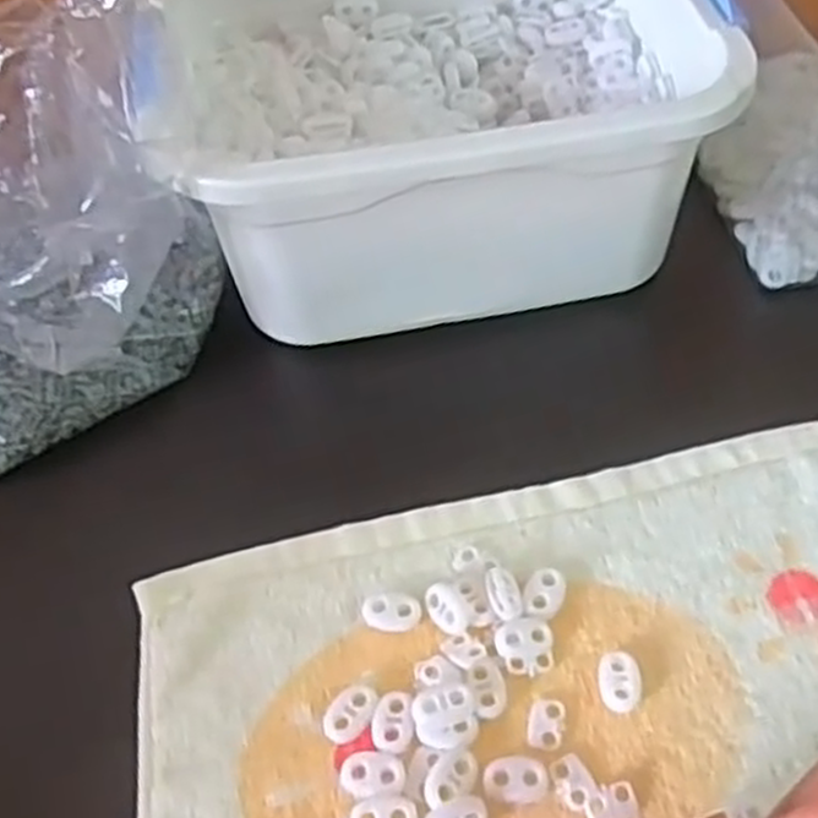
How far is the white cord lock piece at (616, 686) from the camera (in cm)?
35.4
